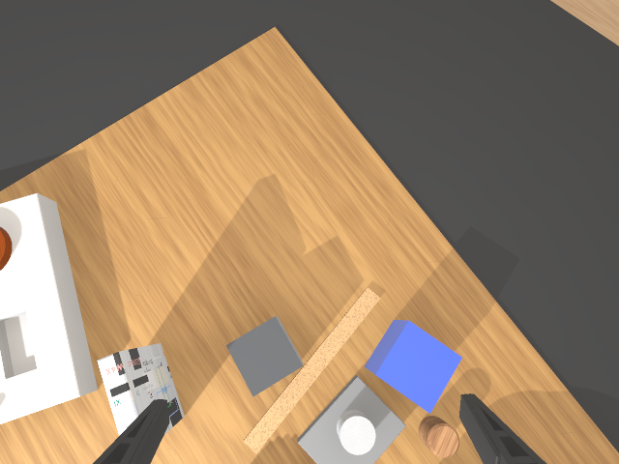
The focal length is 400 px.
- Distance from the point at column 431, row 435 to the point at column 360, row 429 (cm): 4.9 cm
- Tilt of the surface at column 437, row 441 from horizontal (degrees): 0 deg
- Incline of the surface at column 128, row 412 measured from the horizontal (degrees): 0 deg
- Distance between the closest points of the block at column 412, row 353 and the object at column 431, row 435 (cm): 1.5 cm
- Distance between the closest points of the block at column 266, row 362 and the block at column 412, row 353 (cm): 4.6 cm
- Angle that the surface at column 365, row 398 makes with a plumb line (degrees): 90 deg
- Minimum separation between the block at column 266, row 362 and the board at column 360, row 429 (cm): 3.6 cm
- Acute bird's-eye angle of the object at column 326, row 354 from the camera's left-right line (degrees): 50 deg
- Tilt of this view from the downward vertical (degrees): 12 deg
